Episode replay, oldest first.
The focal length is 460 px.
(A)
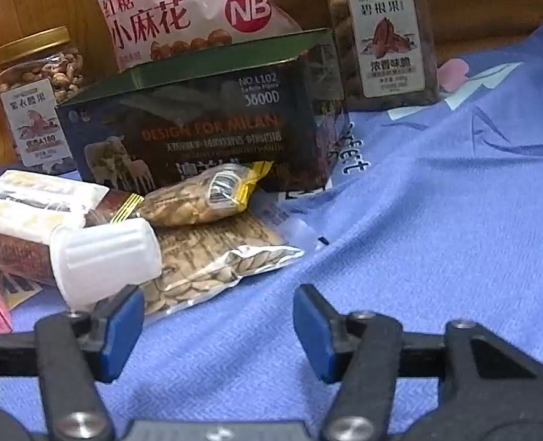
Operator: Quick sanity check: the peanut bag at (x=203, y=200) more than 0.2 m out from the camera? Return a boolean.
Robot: true
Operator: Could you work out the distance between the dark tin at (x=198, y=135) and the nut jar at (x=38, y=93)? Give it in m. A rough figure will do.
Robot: about 0.24 m
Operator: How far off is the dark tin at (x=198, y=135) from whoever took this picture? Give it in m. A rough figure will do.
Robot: about 0.30 m
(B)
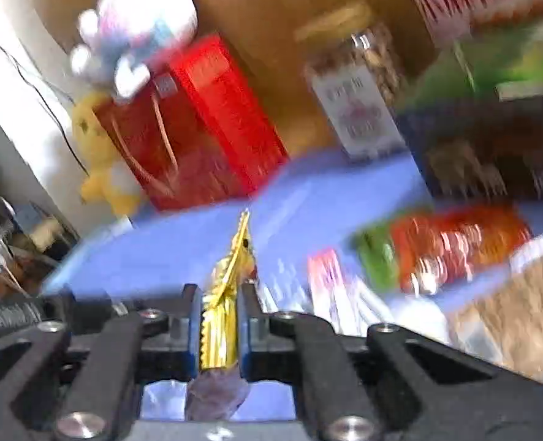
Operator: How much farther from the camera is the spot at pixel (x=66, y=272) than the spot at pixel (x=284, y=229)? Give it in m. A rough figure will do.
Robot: about 0.22 m
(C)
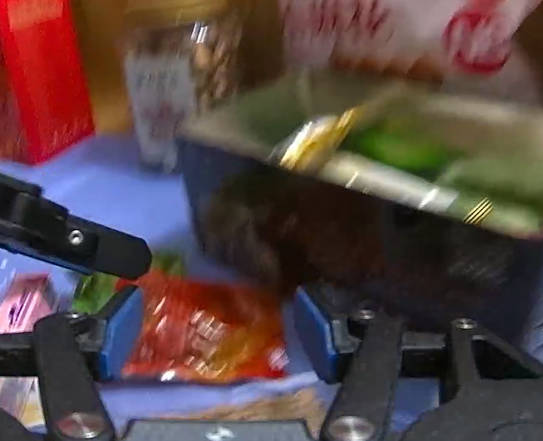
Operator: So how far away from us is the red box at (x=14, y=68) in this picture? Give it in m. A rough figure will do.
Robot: about 0.39 m
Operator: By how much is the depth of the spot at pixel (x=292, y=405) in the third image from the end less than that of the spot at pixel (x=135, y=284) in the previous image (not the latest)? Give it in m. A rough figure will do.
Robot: 0.35 m
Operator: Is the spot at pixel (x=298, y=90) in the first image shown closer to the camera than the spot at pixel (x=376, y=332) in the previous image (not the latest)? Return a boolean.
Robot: false
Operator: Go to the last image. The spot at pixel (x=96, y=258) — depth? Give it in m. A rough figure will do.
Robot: about 0.15 m
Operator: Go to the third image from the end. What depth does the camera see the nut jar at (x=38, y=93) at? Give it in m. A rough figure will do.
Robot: about 0.42 m
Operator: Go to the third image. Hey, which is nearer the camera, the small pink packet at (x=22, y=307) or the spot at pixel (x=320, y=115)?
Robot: the small pink packet at (x=22, y=307)
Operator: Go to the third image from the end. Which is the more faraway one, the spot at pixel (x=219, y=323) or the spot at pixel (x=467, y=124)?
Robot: the spot at pixel (x=467, y=124)
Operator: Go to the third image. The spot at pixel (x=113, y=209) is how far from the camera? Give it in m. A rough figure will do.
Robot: about 0.34 m
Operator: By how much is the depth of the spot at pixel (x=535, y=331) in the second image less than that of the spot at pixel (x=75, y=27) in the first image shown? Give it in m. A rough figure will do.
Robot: 0.29 m
